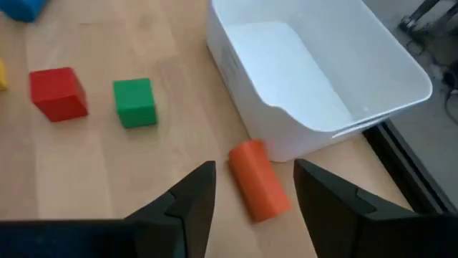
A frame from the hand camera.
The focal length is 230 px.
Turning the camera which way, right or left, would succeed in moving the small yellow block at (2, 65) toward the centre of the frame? left
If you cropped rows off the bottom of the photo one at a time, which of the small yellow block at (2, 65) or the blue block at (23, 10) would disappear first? the small yellow block
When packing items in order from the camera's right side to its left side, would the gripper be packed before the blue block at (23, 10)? yes
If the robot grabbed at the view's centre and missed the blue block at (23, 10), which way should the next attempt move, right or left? left
